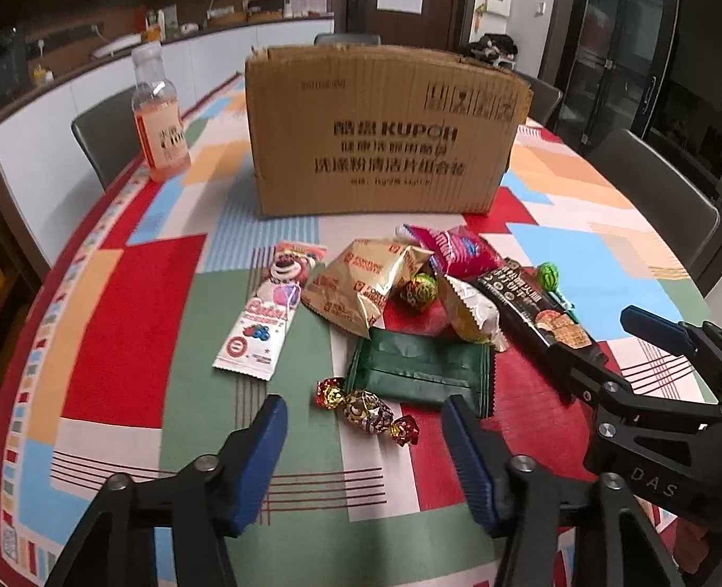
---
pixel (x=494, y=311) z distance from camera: 192 mm
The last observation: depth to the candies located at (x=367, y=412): 161 mm
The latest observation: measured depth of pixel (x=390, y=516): 137 mm
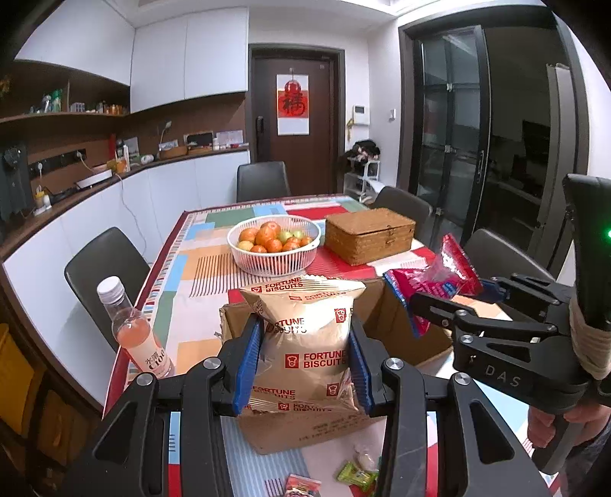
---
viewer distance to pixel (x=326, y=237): 706 mm
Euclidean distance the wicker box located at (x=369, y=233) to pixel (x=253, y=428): 531 mm
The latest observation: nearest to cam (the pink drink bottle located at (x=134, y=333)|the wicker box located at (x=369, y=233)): the pink drink bottle
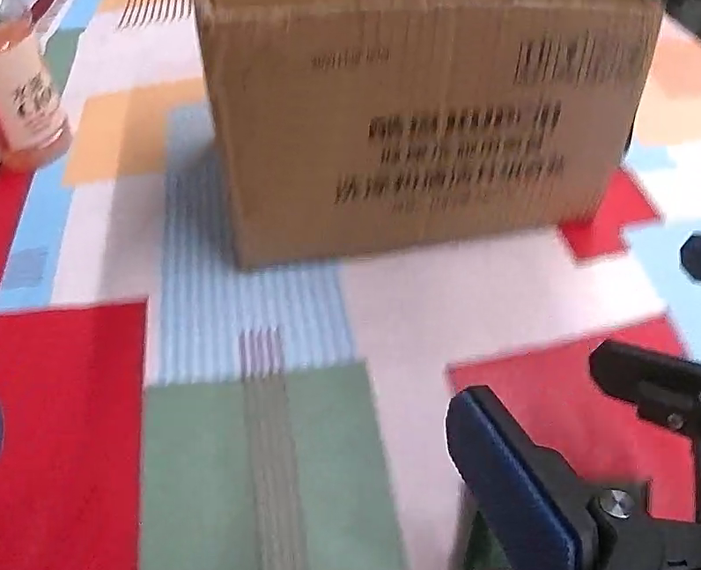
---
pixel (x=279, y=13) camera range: 185 mm
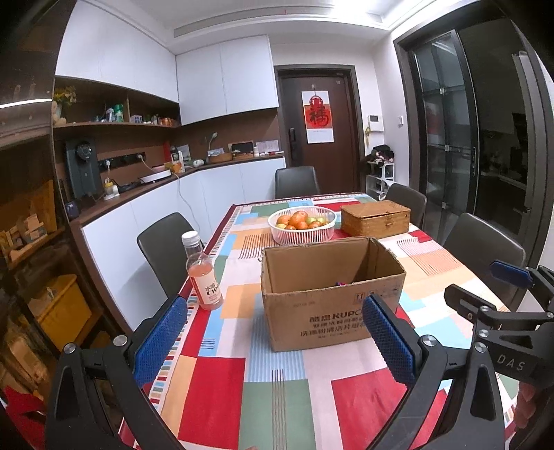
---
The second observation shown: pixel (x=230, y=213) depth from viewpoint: 1020 mm
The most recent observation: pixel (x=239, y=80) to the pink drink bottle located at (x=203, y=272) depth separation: 1225 mm
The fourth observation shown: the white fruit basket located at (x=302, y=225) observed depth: 720 mm
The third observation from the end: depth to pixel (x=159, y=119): 1565 mm
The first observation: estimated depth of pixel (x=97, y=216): 309 mm
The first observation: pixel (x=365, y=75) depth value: 201 mm
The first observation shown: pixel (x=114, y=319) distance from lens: 209 mm
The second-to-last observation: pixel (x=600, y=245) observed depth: 324 mm
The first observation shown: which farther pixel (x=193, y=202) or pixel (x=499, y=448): pixel (x=193, y=202)
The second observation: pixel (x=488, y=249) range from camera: 578 mm
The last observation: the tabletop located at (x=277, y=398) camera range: 270 mm
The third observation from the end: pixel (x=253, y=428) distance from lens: 159 mm
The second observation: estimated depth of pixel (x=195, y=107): 1628 mm
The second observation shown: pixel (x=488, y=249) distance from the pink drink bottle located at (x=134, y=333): 900 mm
